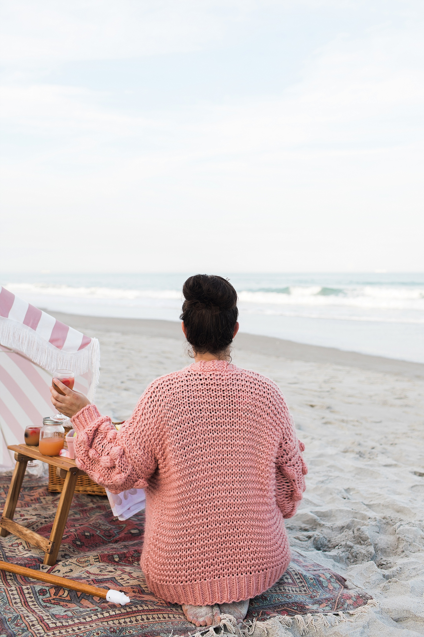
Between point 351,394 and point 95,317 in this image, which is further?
point 95,317

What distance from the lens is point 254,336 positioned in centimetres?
1141

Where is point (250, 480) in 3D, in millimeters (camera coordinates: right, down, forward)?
(160, 678, 1884)

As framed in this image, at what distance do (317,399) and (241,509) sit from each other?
4.24 meters

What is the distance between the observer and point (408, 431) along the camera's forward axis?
482 centimetres

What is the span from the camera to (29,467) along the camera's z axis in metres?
3.50

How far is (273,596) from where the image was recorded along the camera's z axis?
6.97ft

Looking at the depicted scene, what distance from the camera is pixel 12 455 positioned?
11.4 ft

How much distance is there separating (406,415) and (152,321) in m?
10.1

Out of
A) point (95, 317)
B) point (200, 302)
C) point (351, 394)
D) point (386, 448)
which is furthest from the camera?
point (95, 317)

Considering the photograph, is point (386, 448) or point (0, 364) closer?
point (0, 364)

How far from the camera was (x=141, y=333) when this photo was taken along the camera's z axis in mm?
11844

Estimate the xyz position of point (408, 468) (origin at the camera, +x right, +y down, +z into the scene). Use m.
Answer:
(1.68, 1.28, 3.84)

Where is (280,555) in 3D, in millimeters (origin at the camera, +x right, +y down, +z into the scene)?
(310, 1065, 2023)

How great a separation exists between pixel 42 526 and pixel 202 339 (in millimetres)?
1757

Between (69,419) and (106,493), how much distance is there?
53 cm

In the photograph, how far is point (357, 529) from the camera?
9.28 ft

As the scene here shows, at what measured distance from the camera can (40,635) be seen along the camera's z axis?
1758 millimetres

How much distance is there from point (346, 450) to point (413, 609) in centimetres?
221

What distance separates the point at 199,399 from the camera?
181cm

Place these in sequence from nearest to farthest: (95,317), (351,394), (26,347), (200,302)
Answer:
(200,302) → (26,347) → (351,394) → (95,317)

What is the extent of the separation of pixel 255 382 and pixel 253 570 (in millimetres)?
789

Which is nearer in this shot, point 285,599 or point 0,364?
point 285,599
